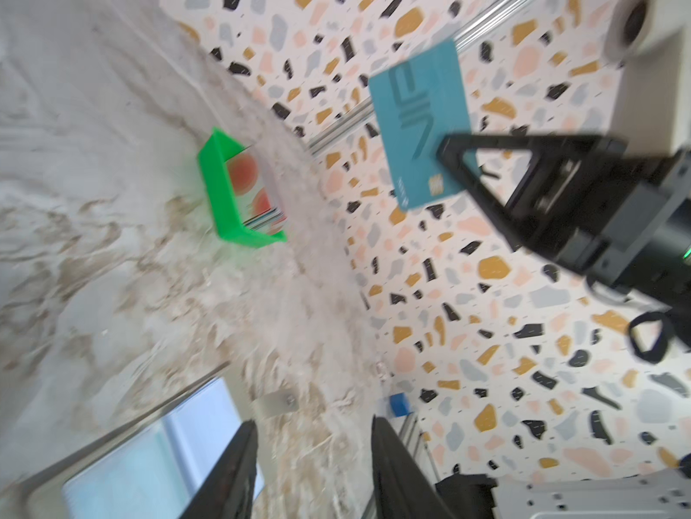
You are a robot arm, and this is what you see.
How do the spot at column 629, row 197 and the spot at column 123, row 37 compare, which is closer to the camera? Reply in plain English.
The spot at column 629, row 197 is nearer.

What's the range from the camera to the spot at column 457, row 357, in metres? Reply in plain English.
About 0.728 m from the camera.

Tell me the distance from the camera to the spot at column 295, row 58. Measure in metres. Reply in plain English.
It's roughly 0.610 m from the lens.

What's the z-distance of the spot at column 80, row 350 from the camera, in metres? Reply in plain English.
It's 0.164 m away.

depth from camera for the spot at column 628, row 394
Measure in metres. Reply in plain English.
Approximately 0.636 m.

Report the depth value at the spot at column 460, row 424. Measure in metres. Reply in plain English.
Close to 0.712 m.

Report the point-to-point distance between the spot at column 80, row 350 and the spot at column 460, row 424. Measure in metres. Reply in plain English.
Somewhere around 0.767 m.

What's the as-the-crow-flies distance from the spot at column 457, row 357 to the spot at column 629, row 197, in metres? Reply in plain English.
About 0.637 m, straight-line.

